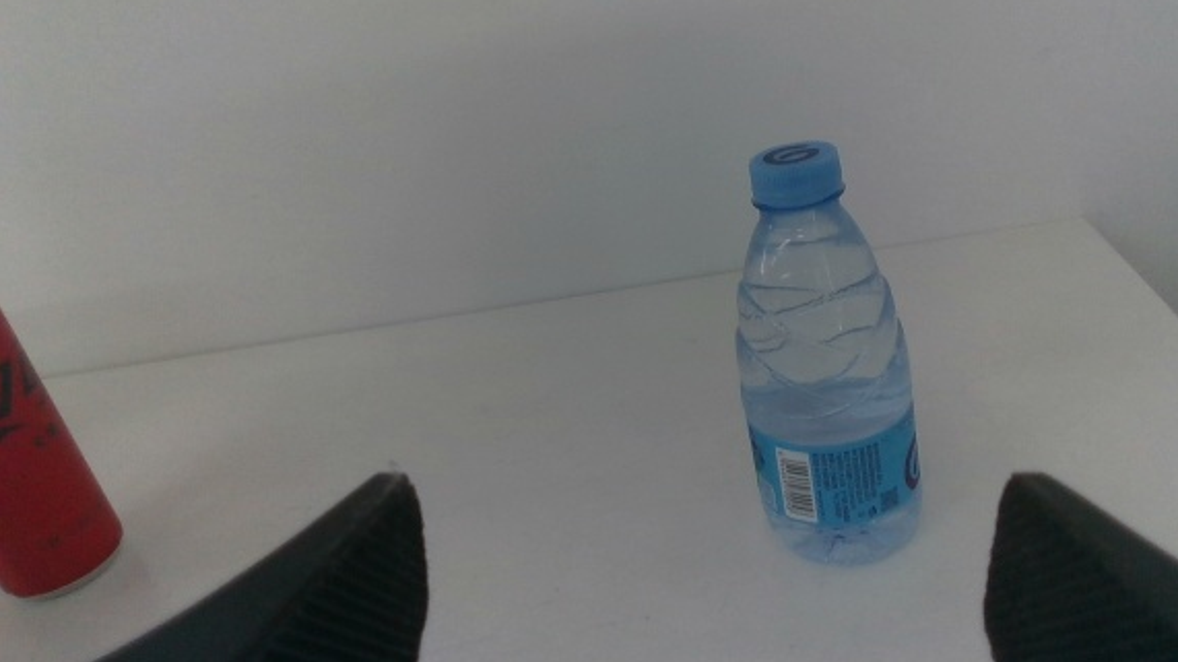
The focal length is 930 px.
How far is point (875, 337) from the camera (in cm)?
33.2
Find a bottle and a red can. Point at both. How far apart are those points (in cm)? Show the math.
Bottle: at (820, 339), depth ≈ 32.9 cm
Red can: at (60, 524), depth ≈ 44.8 cm
Difference in the image plane ≈ 35.6 cm
Depth difference = 44.8 - 32.9 = 11.9 cm
Total distance = sqrt(difference in the image plane^2 + depth difference^2) = sqrt(35.6^2 + 11.9^2) = 37.5 cm
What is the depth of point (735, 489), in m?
0.428
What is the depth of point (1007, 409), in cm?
44.5
